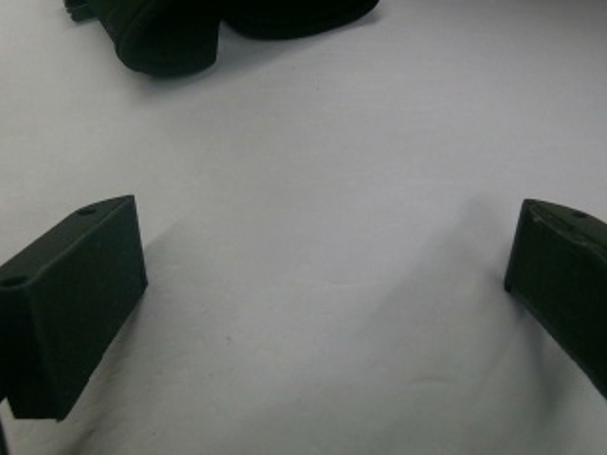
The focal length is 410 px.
Q: depth from camera for the smooth pale bench at pixel (315, 190)
A: 10.8 cm.
Q: What's the as-the-crow-flies distance from the smooth pale bench at pixel (315, 190) to the spot at (287, 18)?
A: 6.5 cm.
Q: Which is closest to the camera between the spot at (287, 18) and the spot at (304, 165)?
A: The spot at (304, 165).
Q: Estimate how far from the lens the spot at (220, 139) is.
A: 11.4 cm.
